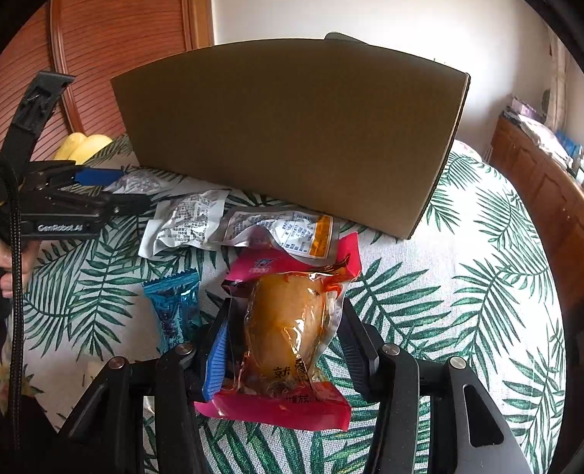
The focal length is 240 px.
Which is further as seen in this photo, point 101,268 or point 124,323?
point 101,268

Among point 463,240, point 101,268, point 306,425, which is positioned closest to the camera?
point 306,425

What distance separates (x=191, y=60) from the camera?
0.116 metres

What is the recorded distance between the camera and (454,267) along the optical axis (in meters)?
0.144

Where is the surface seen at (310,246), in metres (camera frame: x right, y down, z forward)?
(0.011, 0.006, 0.141)

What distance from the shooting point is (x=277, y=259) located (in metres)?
0.131

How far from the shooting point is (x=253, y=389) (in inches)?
3.10

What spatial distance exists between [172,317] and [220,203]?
0.309 ft

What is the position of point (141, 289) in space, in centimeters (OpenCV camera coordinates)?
(-10.0, 3.4, 13.1)

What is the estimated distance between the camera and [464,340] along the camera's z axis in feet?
0.349

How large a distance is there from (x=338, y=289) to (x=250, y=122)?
117 millimetres

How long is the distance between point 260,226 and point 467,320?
148mm

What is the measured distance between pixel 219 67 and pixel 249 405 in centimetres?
18.1

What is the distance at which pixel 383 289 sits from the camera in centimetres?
13.5

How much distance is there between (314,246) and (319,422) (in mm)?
97

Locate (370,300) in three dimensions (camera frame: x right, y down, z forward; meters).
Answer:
(0.046, 0.037, 0.130)

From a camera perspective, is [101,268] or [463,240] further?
[463,240]

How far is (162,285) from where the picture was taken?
0.115 meters

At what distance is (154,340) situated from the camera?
108 mm

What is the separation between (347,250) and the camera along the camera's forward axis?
13.2 centimetres

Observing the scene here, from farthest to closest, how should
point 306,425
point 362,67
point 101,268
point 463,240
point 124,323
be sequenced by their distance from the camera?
1. point 463,240
2. point 101,268
3. point 124,323
4. point 362,67
5. point 306,425

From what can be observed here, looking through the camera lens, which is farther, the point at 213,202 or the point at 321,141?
the point at 213,202

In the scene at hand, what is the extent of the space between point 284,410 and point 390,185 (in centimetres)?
13.2
